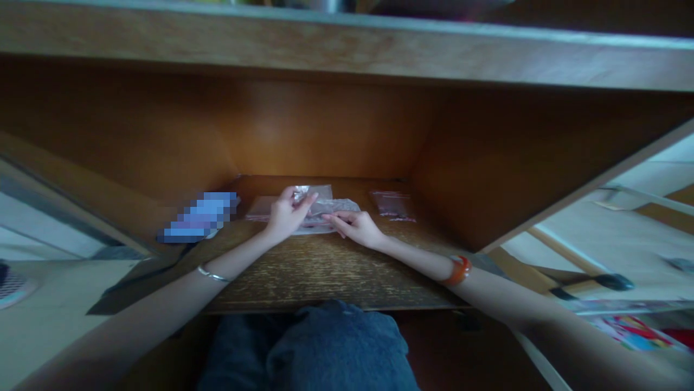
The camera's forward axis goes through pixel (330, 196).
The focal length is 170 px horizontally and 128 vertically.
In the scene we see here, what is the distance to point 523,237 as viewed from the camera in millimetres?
408

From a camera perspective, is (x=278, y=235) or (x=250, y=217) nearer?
(x=278, y=235)

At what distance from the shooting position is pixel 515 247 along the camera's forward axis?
16.33 inches

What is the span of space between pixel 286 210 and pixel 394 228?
0.781 ft

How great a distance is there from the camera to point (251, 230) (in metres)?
0.353

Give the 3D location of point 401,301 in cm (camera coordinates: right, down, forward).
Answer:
(10.1, 19.9, 24.7)

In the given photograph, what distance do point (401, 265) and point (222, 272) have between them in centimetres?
27.7

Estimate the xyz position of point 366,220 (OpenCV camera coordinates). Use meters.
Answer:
(0.060, 0.054, 0.295)

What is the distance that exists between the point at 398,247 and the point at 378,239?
0.036 meters

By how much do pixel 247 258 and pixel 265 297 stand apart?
0.074 m

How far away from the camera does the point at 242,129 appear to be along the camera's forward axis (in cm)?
48.8

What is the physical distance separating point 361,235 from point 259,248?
6.48 inches

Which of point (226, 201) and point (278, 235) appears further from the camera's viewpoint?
point (226, 201)

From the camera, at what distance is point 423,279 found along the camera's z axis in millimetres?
277

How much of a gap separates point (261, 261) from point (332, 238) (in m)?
0.137

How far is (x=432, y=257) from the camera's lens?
10.39 inches

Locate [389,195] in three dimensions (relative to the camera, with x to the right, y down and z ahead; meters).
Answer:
(0.151, -0.003, 0.452)

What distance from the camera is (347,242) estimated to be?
33.9 cm

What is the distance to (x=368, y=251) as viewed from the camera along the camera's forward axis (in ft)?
1.052

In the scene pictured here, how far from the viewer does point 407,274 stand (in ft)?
0.934
